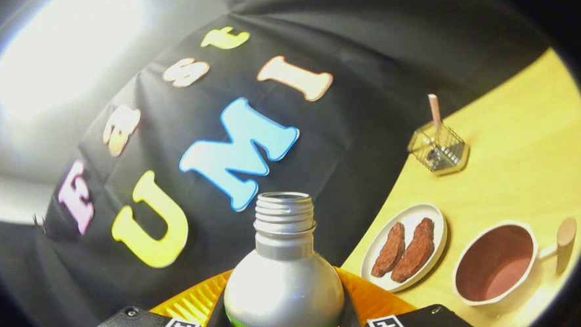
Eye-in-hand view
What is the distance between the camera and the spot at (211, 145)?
66.9 centimeters
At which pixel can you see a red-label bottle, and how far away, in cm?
Not in this picture
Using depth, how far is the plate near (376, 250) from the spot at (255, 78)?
77.7 centimeters
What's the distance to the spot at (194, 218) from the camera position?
59.4 centimeters
